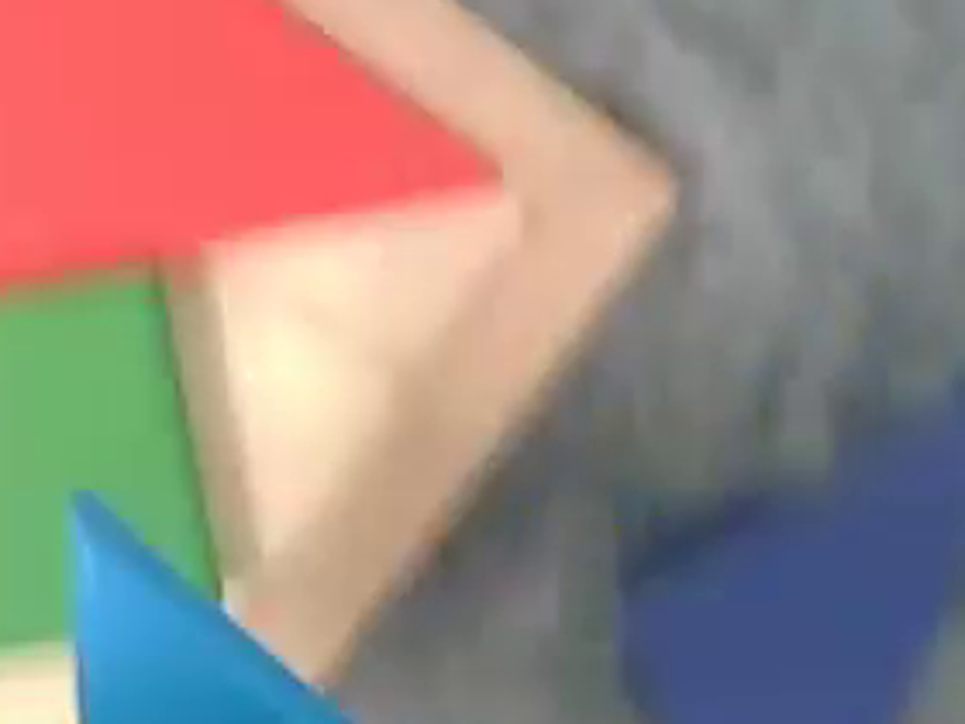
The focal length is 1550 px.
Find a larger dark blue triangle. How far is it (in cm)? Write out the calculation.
Position in the image: (773, 639)
Opposite edges: (671, 561), (922, 666)
Span in the image = √((922 - 671)² + (666 - 561)²) = 272 px
True span ≈ 2.9 cm
Distance = focal length × true span / span in the image = 1550 × 2.9 / 272 = 16.5 cm
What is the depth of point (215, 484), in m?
0.161
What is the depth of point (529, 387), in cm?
15.3
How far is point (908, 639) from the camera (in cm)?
16.2
